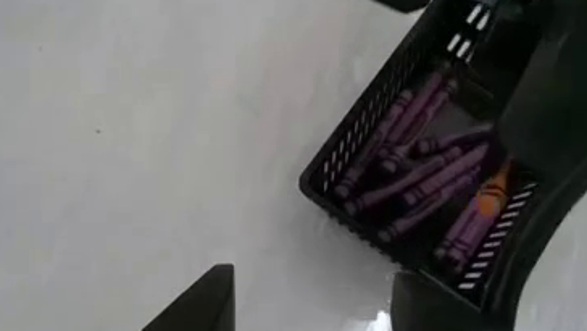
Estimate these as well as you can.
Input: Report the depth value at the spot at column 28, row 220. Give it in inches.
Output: 11.2 inches
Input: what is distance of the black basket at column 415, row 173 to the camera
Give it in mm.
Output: 309 millimetres
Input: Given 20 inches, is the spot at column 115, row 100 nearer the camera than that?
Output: yes
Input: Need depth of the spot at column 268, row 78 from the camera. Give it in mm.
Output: 329 millimetres
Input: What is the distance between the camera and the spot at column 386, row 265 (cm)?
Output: 29.7 centimetres
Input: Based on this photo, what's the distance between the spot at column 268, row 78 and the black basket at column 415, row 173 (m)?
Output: 0.106 metres
